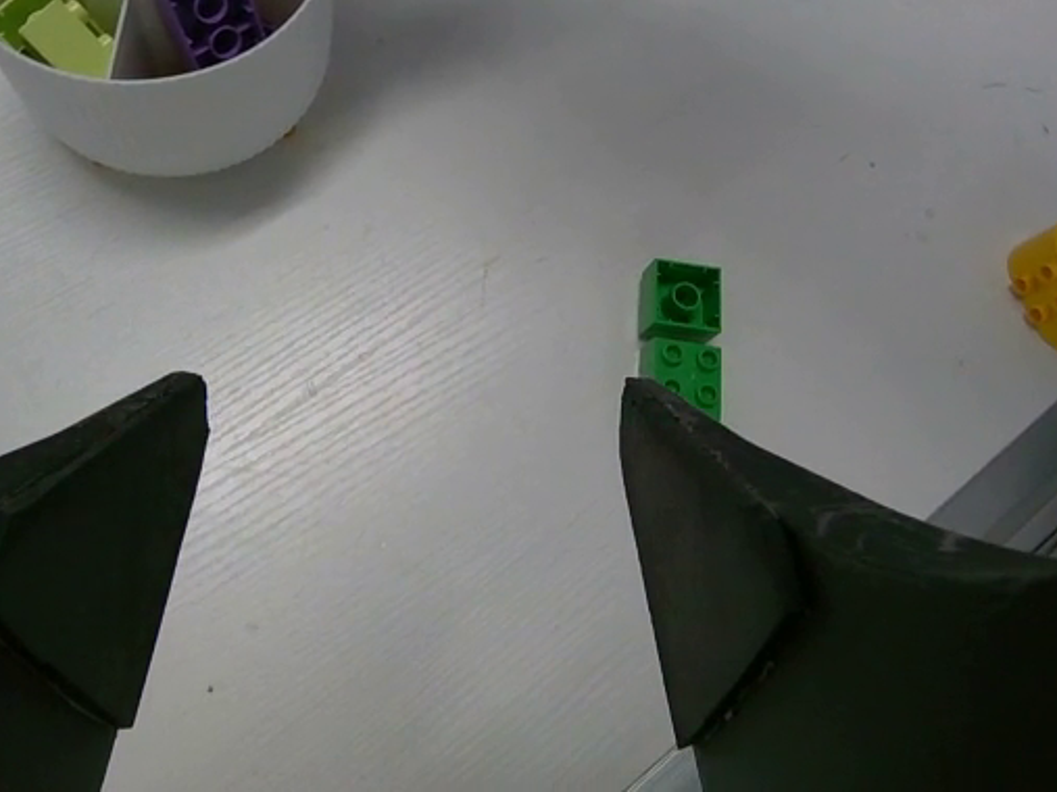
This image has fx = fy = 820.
Fingers open to 0.02 meters. Is the bright green lego at [678, 292] too wide for them? Answer: yep
Which is it in the photo: is the purple brick at [207, 1] up or down from the bright green lego at [678, 292]? Answer: up
Is the purple brick at [207, 1] positioned on the right or on the left of the bright green lego at [678, 292], as seen in the image? Answer: left
